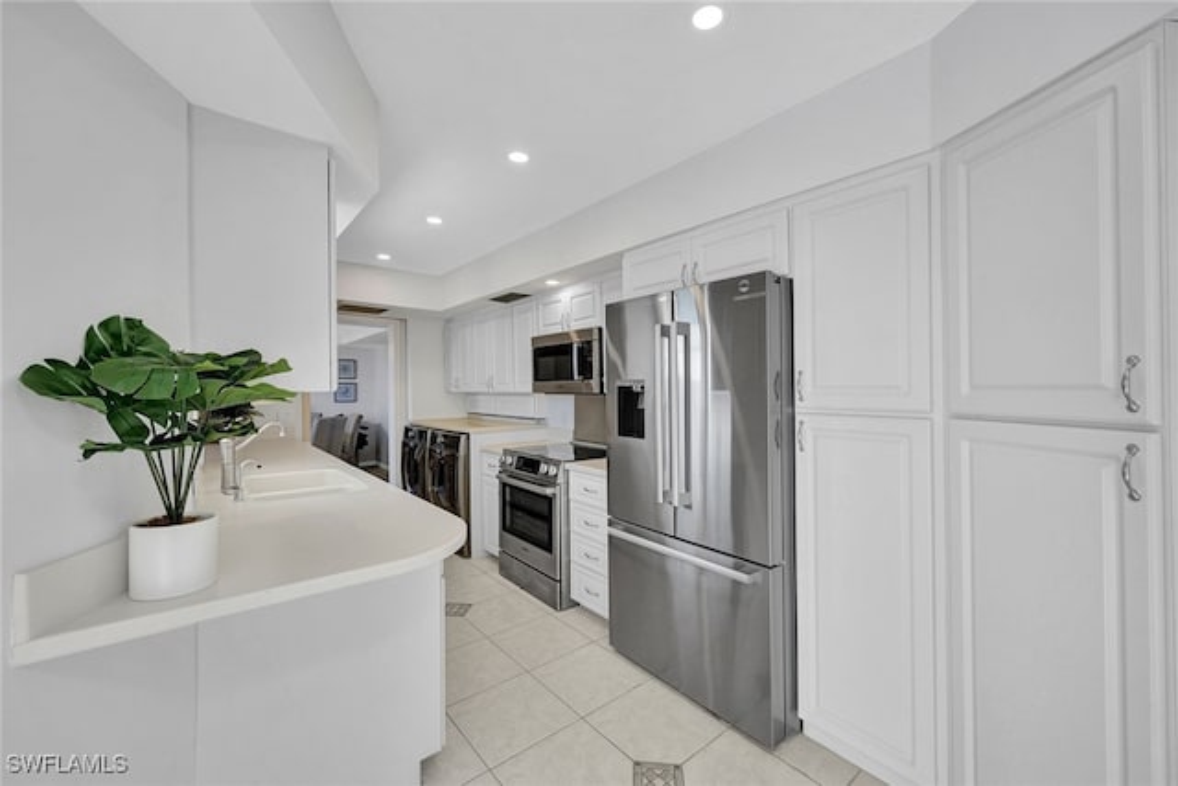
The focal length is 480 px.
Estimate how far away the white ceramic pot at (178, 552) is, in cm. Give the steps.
Edge pixels: (127, 557), (218, 557)
Physical size: about 16.9 cm
Apparent size = 218 - 127 = 91 px
Depth = focal length * physical size / apparent size = 480 * 16.9 / 91 = 89.1 cm
